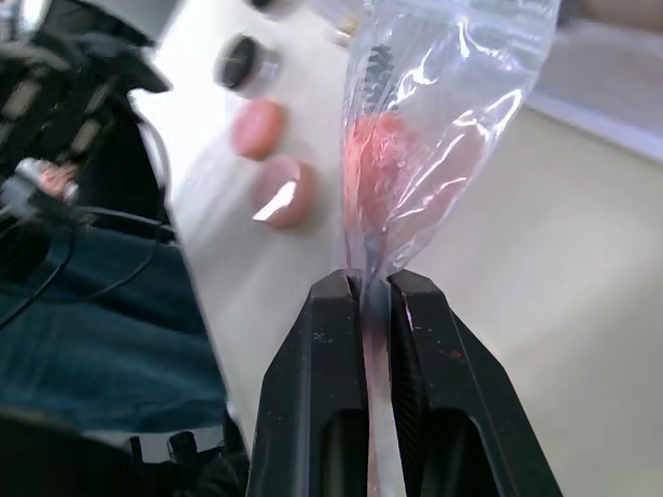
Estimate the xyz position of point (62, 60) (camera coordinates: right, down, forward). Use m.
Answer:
(-0.144, -0.101, 0.220)

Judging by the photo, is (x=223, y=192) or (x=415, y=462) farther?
(x=223, y=192)

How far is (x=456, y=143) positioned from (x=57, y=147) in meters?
0.229

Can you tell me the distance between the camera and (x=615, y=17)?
137 millimetres

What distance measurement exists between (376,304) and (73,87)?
227mm

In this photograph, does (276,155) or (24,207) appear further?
(276,155)

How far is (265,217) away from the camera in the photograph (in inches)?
12.98

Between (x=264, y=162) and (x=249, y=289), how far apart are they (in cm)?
11.8

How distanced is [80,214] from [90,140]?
51 millimetres

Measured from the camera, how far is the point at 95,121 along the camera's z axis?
0.789 ft

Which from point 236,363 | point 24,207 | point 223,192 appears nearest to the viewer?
point 24,207

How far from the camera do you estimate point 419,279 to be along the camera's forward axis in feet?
0.268

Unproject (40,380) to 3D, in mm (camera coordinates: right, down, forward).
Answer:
(-390, 177, 556)

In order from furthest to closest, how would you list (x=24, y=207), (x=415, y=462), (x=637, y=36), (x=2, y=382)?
(x=2, y=382)
(x=24, y=207)
(x=637, y=36)
(x=415, y=462)

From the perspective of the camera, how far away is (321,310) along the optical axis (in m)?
0.072

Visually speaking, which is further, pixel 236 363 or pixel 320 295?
pixel 236 363

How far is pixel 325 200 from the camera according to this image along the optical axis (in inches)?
12.01

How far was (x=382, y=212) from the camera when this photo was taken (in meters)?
0.087

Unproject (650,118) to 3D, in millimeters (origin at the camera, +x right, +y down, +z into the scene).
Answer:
(118, -48, 153)

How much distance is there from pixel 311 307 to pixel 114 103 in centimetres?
23.8

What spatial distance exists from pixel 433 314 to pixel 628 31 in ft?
0.430

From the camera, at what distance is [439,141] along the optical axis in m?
0.088

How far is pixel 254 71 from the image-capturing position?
397 millimetres
